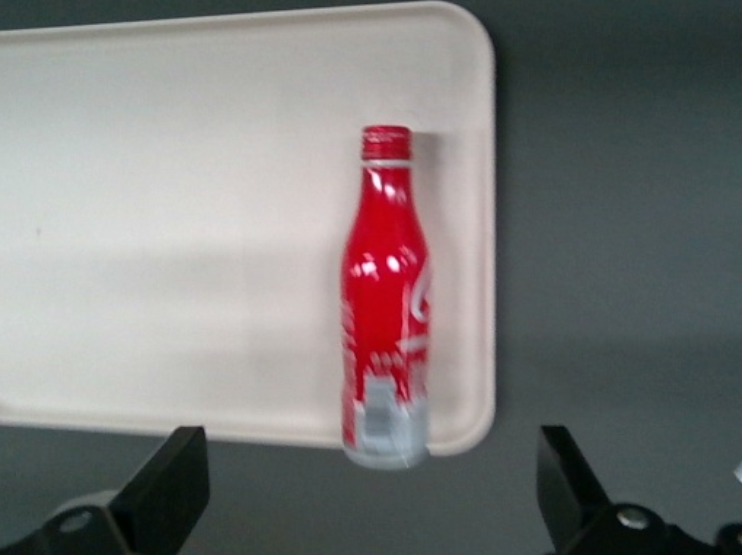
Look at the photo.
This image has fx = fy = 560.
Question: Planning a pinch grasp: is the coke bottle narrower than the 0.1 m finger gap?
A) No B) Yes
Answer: B

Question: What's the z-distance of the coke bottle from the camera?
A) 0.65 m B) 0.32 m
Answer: B

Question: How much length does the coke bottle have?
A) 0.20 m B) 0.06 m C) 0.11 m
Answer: A

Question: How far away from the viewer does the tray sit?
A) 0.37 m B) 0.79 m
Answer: A

